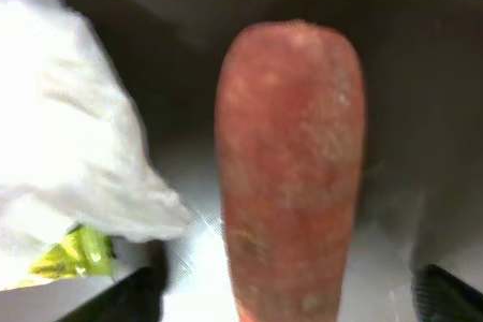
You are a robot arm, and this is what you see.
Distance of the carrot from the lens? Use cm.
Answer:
Approximately 5.1 cm.
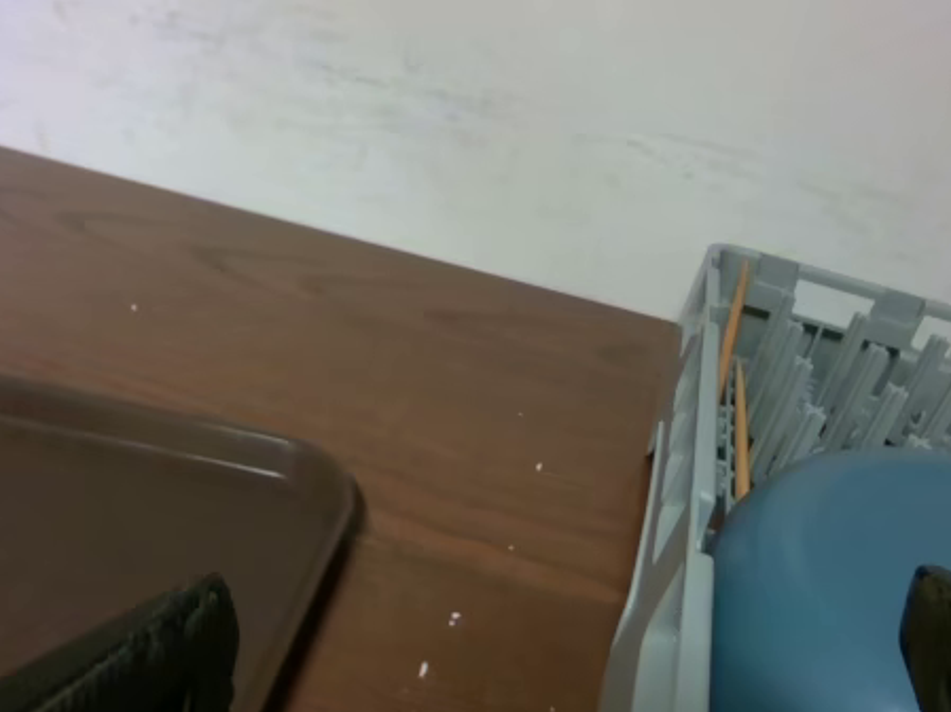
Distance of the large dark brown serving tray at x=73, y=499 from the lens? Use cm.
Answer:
Approximately 30.3 cm.
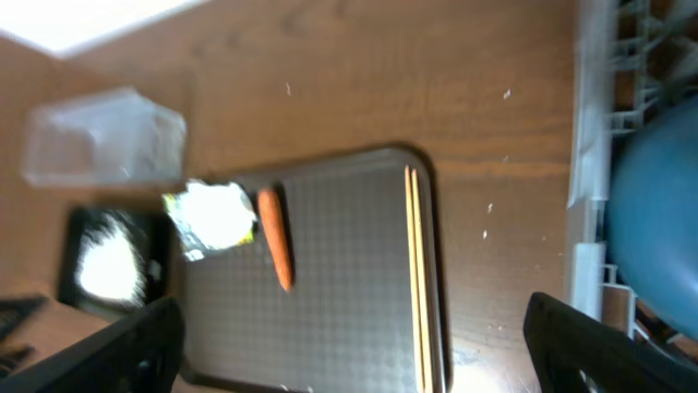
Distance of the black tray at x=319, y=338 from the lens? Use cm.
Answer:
Approximately 43.6 cm.
